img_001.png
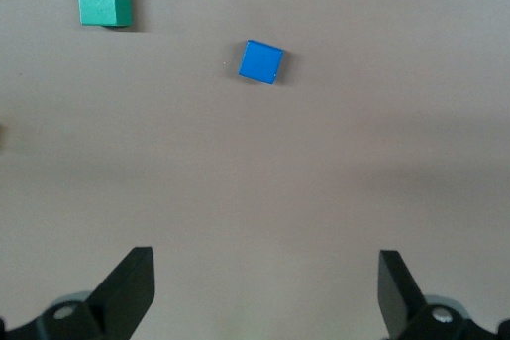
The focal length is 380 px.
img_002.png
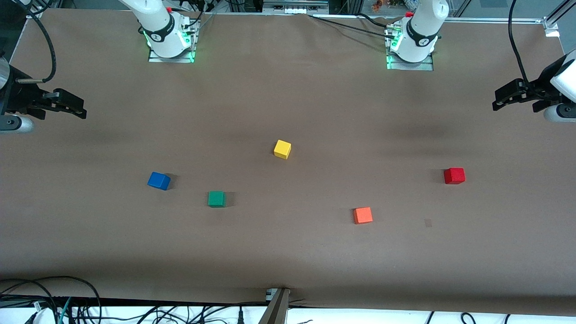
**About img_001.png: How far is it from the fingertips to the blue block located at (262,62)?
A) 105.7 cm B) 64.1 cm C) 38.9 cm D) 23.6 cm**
C)

